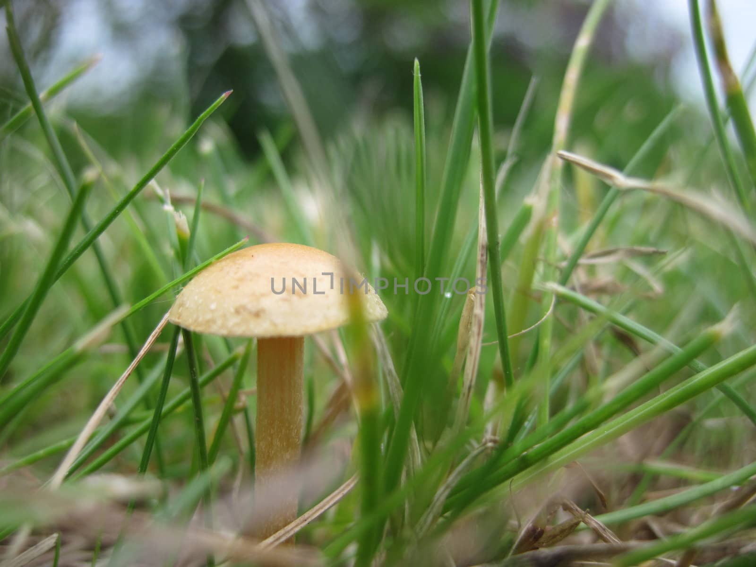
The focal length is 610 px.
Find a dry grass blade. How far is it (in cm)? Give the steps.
Location: (474, 323)
Opposite edges: (460, 430), (481, 185)
Size in the image = √((481 - 460)² + (430 - 185)²) = 246 px
Real size ≈ 3.4 cm
Depth = focal length × real size / size in the image = 610 × 3.4 / 246 = 8.4 cm
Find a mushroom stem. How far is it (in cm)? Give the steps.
Location: (279, 430)
Opposite edges: (271, 535), (282, 338)
Size in the image = √((282 - 271)² + (535 - 338)²) = 197 px
Real size ≈ 2.9 cm
Depth = focal length × real size / size in the image = 610 × 2.9 / 197 = 9.0 cm
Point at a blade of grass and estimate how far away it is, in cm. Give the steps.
Location: (594, 416)
Opposite edges: (453, 505), (721, 332)
Size in the image = √((721 - 453)² + (505 - 332)²) = 319 px
Real size ≈ 3.8 cm
Depth = focal length × real size / size in the image = 610 × 3.8 / 319 = 7.3 cm
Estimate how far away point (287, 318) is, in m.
0.075
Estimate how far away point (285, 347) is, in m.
0.088
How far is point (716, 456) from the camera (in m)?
0.120
